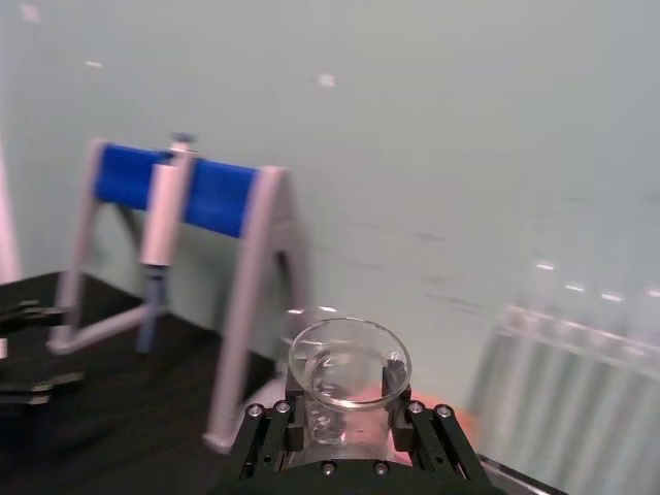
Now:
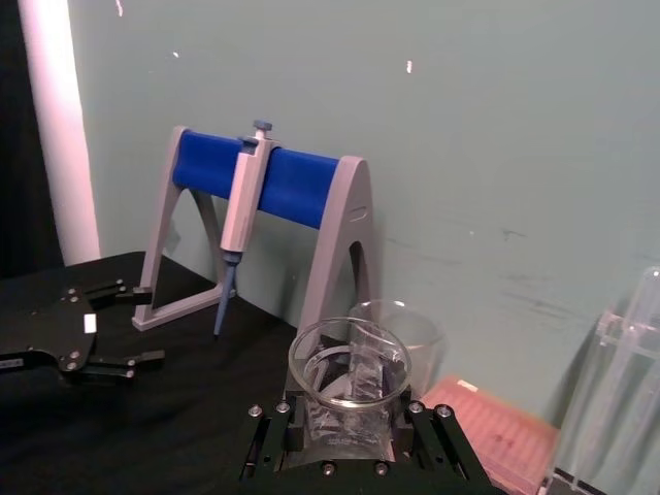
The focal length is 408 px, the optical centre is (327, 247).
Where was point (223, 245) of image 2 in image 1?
[144, 259]
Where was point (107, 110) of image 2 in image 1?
[19, 121]
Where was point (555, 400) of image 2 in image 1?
[474, 391]
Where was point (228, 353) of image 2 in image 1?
[157, 371]
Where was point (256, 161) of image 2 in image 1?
[178, 173]
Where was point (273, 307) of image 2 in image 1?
[206, 321]
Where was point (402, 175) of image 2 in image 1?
[326, 185]
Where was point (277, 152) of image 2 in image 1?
[201, 164]
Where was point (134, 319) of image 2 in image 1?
[51, 341]
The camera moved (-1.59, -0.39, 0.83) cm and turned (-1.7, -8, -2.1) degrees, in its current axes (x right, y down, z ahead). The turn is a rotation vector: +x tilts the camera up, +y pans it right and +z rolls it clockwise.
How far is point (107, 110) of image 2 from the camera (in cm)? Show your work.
Same point in image 1: (19, 121)
Lens distortion: small
Corrected for the turn = (19, 121) rotated by (1.7, 8, 2.1) degrees = (103, 110)
Disparity in x = 103 − 107 = -4 px, too small to triangulate
Estimated depth ≈ 85.1 cm
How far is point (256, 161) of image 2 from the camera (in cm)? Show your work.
Same point in image 1: (178, 173)
Lens distortion: small
Corrected for the turn = (178, 173) rotated by (1.7, 8, 2.1) degrees = (242, 159)
Disparity in x = 242 − 256 = -14 px
Pixels from centre = 242 − 327 = -85 px
Depth = (focal length × move right − pixels from centre × move ahead) / disparity = (408 × (-1.59) − (-85) × 0.83) / (-14) = (-648.72 − (-70.55)) / (-14) = -578.17 / (-14) = 41.3 cm
